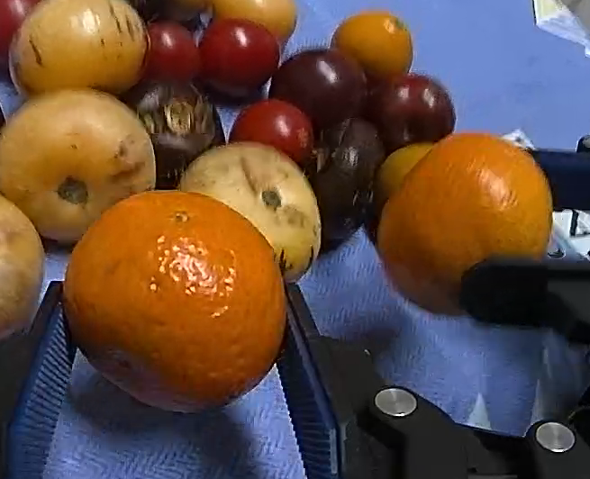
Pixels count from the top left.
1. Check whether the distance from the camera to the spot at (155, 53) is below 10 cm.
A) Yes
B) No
B) No
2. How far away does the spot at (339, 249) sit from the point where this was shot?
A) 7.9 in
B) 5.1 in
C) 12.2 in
A) 7.9 in
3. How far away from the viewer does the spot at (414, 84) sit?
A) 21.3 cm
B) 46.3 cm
A) 21.3 cm
